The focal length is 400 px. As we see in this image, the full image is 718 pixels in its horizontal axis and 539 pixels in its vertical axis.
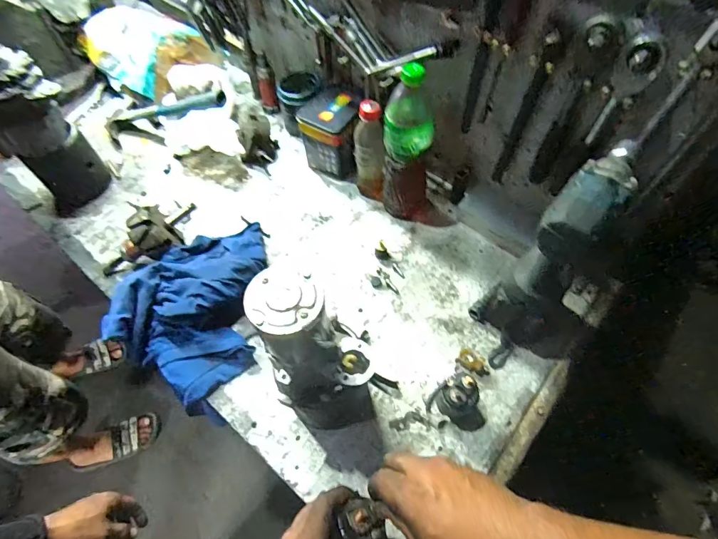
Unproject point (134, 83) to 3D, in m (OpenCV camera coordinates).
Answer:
(-0.547, -0.455, 0.987)

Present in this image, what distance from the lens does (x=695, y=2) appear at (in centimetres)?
38.4

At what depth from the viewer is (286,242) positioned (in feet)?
2.452

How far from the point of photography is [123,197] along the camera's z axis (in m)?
0.824

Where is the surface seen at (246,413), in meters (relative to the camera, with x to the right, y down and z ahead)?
(-0.164, 0.209, 0.586)

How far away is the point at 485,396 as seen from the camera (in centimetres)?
59.0

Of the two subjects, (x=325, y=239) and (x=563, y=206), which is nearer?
(x=563, y=206)

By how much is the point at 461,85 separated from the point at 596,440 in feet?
5.052

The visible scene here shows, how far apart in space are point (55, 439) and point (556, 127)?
1311mm

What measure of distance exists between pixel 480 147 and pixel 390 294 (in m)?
0.289

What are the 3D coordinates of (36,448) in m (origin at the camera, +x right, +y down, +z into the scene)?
(-0.805, 0.445, 1.008)

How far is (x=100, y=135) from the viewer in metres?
0.916

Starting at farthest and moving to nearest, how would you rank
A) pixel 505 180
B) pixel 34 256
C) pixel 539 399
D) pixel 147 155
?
1. pixel 34 256
2. pixel 147 155
3. pixel 505 180
4. pixel 539 399

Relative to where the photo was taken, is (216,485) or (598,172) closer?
(598,172)

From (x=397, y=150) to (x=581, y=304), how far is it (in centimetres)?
39.4

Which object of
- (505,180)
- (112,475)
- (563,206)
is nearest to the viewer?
(563,206)

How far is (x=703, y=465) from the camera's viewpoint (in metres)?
1.266

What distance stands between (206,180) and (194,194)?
4.2 centimetres

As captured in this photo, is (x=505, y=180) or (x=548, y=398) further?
(x=505, y=180)

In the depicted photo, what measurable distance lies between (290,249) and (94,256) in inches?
14.48

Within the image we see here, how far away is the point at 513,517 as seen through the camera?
330mm

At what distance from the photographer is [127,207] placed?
0.810 meters

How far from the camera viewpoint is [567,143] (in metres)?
0.566
